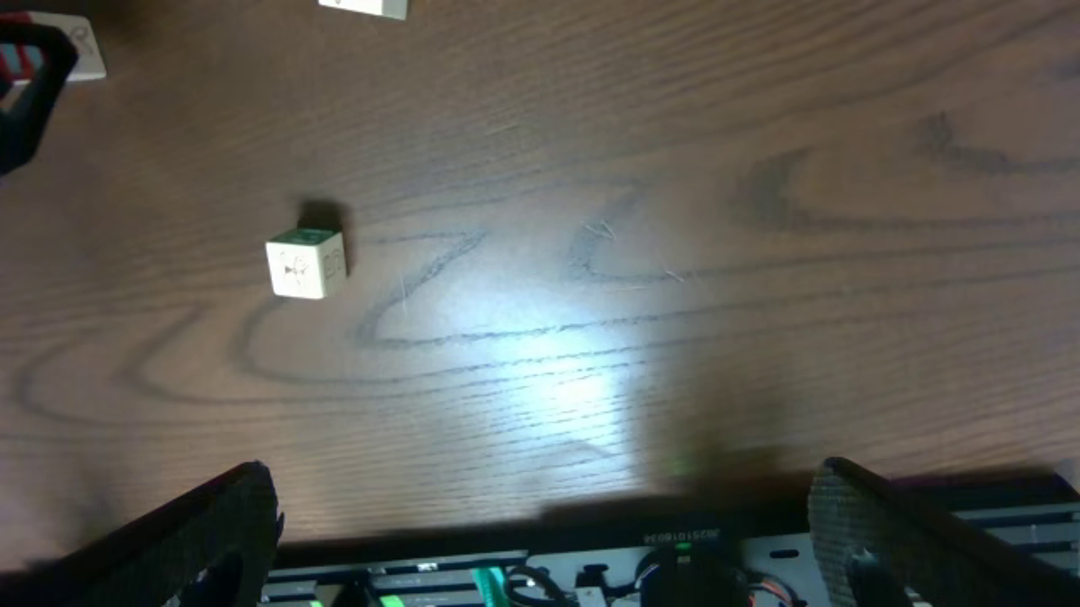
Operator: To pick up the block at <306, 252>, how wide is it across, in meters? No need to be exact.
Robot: about 0.04 m
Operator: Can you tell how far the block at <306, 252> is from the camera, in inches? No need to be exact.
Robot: about 11 in
